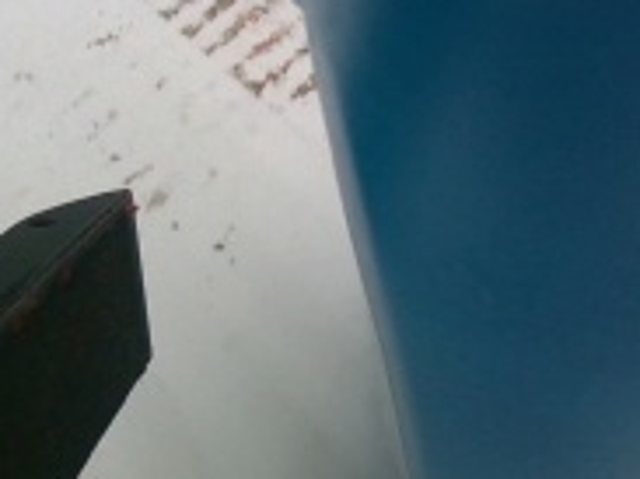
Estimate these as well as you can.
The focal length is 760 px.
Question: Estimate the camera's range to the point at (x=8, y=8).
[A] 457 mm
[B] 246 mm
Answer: B

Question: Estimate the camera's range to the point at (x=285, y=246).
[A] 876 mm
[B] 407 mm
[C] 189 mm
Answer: C

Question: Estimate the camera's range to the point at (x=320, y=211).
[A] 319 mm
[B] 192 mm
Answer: B

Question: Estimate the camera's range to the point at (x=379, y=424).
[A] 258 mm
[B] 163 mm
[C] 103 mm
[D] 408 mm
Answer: B

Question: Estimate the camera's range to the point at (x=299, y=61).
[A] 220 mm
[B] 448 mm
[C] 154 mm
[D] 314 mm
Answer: A

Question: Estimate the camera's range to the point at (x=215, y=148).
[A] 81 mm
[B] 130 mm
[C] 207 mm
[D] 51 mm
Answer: C

